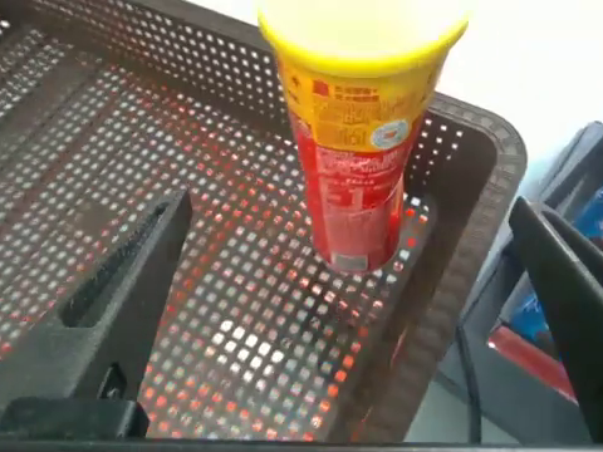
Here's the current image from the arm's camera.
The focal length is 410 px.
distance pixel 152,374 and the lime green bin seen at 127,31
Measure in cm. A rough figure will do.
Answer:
Not in the image.
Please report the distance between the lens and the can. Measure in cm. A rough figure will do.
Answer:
15
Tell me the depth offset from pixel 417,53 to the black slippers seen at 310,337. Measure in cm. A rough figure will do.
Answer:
No black slippers visible.
